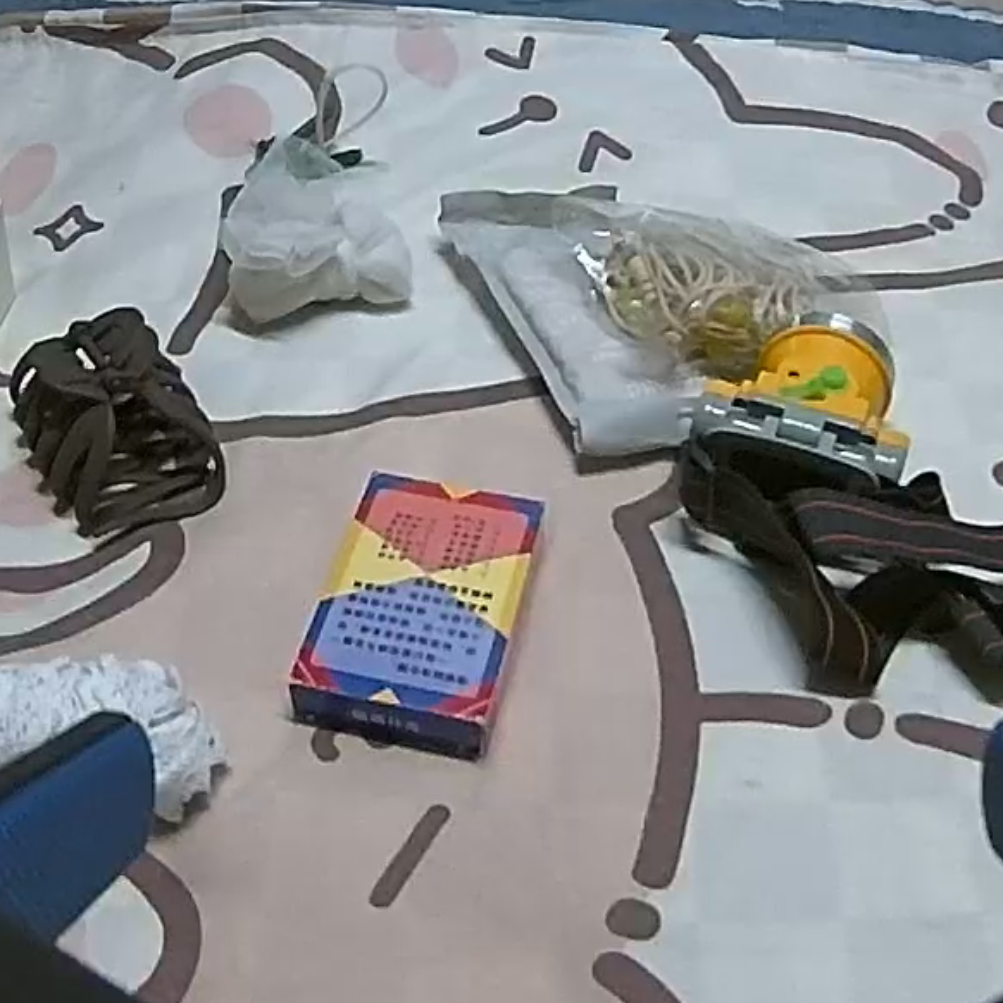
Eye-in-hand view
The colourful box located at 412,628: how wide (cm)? approximately 6.0 centimetres
